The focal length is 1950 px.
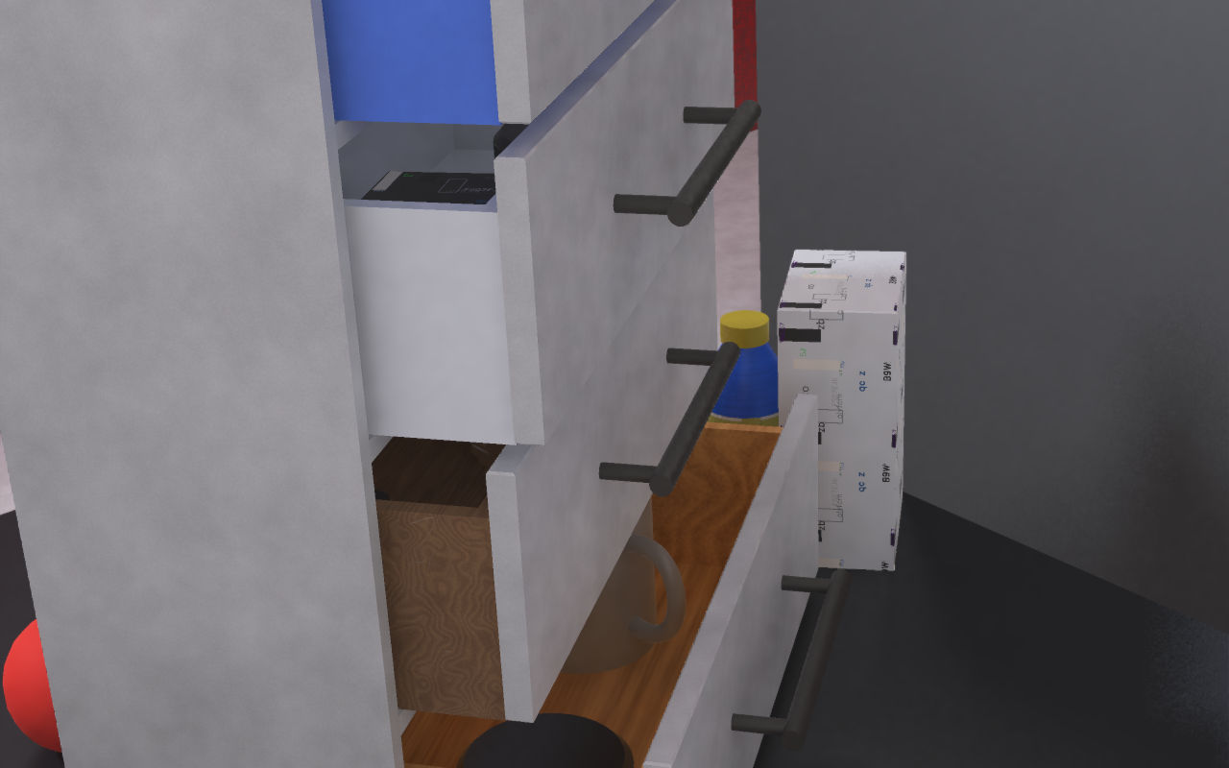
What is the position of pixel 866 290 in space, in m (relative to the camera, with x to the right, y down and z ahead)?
(0.147, -0.054, 1.135)

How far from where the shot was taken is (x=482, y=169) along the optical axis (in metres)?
1.057

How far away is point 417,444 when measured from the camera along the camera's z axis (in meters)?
1.040

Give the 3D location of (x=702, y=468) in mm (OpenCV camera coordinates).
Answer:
(51, 50, 1137)

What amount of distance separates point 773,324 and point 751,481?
1.973 feet

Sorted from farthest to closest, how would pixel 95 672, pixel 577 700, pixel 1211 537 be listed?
pixel 1211 537 > pixel 577 700 > pixel 95 672

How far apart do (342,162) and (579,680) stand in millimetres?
311

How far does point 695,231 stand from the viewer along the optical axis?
3.402 ft

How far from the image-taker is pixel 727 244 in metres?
4.122

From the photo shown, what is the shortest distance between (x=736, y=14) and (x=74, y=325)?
4081mm

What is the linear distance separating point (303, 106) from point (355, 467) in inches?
5.62

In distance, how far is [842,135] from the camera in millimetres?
1583

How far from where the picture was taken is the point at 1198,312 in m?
1.359

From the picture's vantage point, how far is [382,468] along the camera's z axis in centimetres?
101.5

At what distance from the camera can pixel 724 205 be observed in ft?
14.275

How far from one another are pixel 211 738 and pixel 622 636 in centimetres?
29.2

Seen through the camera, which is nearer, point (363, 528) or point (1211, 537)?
point (363, 528)

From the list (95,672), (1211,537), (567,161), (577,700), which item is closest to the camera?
(567,161)

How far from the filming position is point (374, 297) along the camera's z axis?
0.736 metres

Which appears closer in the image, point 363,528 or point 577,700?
point 363,528

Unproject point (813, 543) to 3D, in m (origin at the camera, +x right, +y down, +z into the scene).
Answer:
(0.115, 0.093, 1.131)

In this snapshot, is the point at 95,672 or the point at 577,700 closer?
the point at 95,672

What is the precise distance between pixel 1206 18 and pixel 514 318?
739 millimetres
